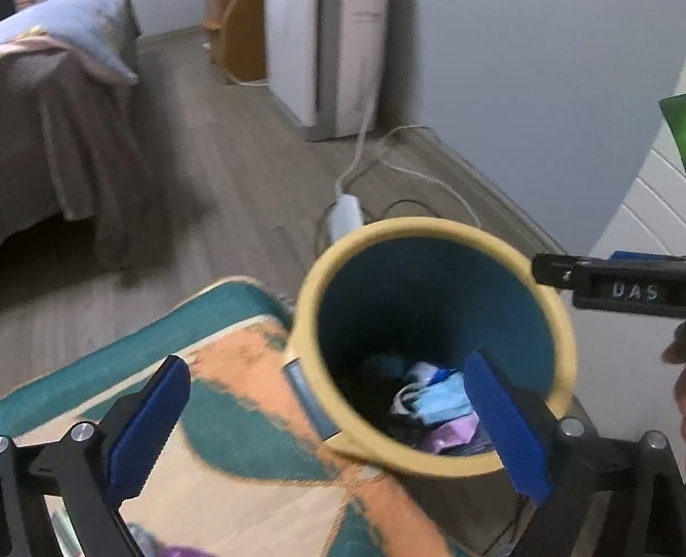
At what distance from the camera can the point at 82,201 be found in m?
0.48

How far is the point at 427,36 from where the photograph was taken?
71.5 centimetres

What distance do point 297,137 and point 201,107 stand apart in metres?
0.48

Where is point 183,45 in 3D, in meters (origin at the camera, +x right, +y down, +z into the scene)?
(-1.123, -1.649, 1.869)

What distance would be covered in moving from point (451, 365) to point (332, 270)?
262 millimetres

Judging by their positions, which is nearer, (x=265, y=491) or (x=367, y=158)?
(x=265, y=491)

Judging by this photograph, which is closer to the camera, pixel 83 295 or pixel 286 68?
pixel 83 295

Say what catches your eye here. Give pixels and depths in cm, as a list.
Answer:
- mat (244, 496): 20.6 cm

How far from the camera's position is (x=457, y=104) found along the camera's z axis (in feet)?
2.44

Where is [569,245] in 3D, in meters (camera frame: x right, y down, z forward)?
(0.466, -0.061, 0.602)

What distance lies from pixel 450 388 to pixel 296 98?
88.5cm

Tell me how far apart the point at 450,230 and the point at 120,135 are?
2.176ft

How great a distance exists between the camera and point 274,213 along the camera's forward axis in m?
0.75

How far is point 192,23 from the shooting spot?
2113mm

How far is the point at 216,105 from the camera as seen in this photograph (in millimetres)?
1123

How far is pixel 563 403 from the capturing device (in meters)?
0.23

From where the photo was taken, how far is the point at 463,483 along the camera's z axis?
41.7 cm
